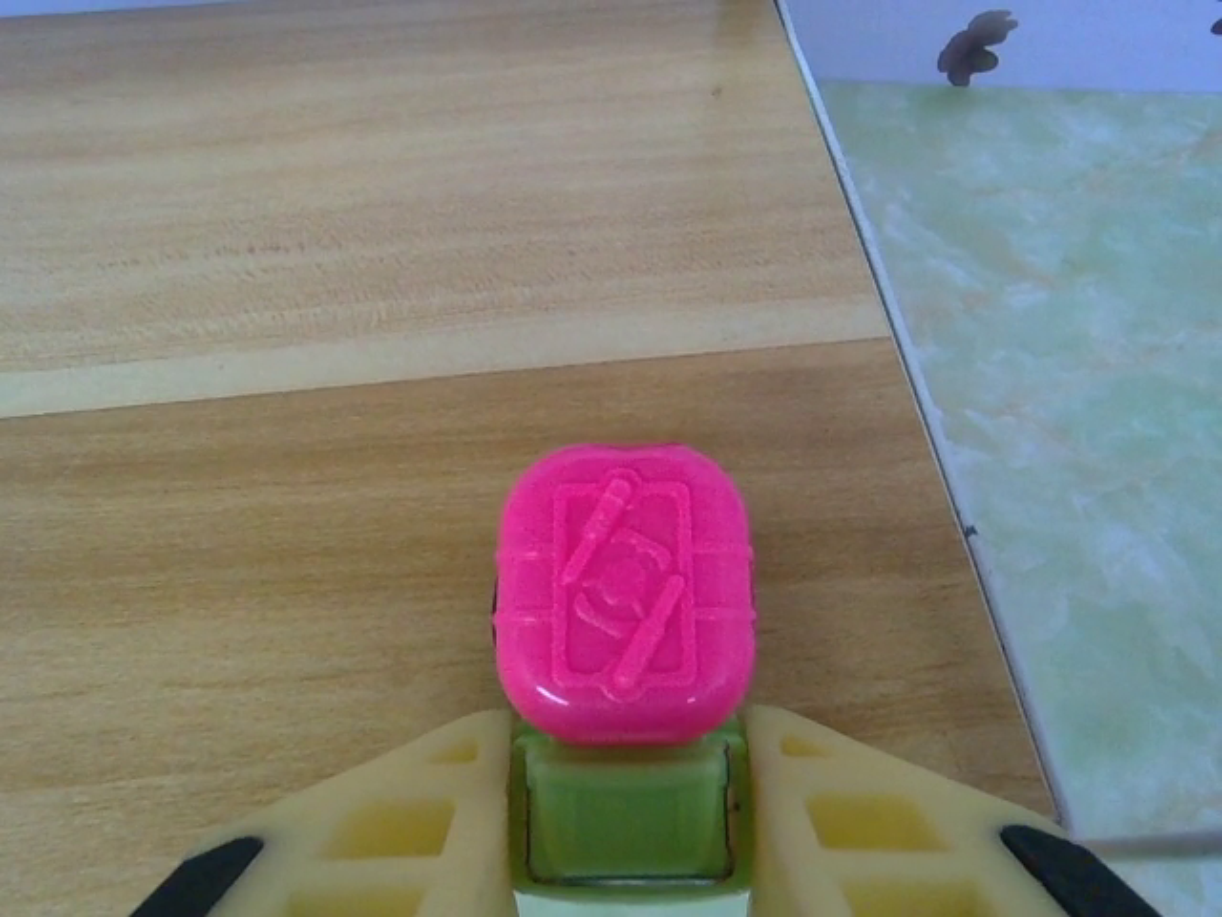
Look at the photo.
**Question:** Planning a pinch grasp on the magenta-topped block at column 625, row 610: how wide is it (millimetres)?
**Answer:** Roughly 25mm.

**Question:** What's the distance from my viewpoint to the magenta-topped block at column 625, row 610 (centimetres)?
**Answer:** Somewhere near 7.0cm.

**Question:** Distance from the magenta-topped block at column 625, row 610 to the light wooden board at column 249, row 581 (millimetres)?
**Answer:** Roughly 70mm in a straight line.

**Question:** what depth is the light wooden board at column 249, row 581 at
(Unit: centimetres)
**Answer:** Close to 11.1cm.

